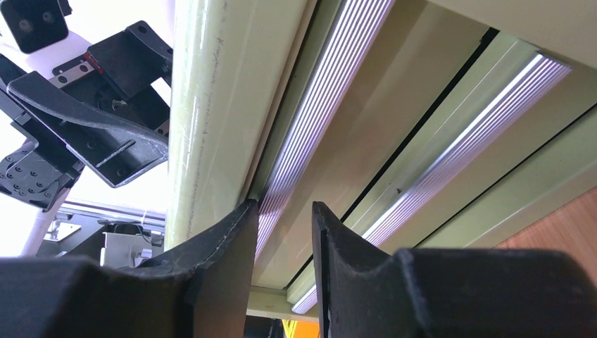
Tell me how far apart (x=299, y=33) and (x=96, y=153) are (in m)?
0.227

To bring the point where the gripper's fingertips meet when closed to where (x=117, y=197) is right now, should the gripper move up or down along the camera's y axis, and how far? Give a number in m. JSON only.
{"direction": "down", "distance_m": 0.063}

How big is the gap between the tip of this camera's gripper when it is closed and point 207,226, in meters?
0.039

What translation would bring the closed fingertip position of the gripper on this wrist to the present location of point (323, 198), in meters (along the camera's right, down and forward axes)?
(0.021, -0.002, 0.008)

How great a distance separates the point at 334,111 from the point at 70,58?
268mm

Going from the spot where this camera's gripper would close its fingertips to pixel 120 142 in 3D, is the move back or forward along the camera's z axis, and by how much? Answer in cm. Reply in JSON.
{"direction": "forward", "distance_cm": 9.4}

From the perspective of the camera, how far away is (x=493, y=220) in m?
0.157

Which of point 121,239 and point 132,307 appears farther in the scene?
point 121,239

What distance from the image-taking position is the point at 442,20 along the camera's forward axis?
3.70 inches

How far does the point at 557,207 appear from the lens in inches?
5.67

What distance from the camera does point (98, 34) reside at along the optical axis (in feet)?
1.581

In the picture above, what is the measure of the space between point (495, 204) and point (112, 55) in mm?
320

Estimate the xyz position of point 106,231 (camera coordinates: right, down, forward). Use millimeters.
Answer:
(-552, 187, 876)

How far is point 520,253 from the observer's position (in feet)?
0.112

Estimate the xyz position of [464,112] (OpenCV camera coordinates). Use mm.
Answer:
(62, -20, 110)

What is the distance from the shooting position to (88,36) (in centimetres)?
48.4

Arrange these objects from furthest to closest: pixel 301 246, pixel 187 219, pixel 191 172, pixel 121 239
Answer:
1. pixel 121 239
2. pixel 301 246
3. pixel 187 219
4. pixel 191 172

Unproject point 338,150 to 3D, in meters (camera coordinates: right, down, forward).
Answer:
(0.019, -0.007, 0.133)

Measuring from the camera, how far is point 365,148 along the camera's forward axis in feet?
0.436

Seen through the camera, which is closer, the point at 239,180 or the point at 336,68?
the point at 336,68

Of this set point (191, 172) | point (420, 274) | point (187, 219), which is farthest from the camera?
point (187, 219)

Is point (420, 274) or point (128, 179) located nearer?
point (420, 274)

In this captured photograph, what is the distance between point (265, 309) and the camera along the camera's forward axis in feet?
0.733

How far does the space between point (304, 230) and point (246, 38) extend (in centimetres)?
12.0

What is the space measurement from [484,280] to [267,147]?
0.319 feet

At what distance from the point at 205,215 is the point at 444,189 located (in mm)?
118

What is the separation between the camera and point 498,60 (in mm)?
97
